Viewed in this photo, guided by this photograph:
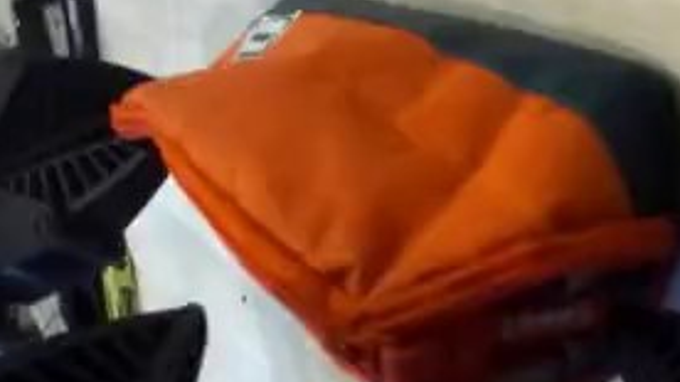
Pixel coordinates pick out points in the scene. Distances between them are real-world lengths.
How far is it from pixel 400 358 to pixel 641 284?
59mm

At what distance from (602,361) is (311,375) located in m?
0.279

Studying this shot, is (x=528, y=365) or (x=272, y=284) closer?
(x=528, y=365)

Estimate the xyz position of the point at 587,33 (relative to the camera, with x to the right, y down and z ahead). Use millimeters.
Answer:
(65, -41, 234)

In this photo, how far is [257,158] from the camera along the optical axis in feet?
0.758

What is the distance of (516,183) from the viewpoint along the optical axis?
19.6 centimetres

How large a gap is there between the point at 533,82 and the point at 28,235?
0.201 metres

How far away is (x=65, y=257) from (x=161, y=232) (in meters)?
0.367

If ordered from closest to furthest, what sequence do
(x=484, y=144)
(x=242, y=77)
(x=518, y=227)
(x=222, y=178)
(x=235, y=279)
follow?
(x=518, y=227), (x=484, y=144), (x=222, y=178), (x=242, y=77), (x=235, y=279)

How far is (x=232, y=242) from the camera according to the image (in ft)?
0.754

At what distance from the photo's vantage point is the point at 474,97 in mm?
223

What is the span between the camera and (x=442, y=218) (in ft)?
0.656

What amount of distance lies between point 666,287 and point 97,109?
0.232 m

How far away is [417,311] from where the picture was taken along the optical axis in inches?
7.32

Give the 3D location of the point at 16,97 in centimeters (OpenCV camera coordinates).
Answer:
(-12.2, -3.5, 35.3)

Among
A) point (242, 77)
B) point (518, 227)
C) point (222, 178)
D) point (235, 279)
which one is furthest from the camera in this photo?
point (235, 279)

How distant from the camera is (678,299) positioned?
8.60 inches

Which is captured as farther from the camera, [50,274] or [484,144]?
[50,274]

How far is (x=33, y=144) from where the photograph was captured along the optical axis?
0.354 m

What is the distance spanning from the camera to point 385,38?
0.851 feet

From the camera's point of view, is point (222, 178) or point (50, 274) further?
point (50, 274)

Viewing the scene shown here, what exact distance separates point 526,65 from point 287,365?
1.002 ft

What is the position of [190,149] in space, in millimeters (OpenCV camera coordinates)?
(-40, -11, 249)
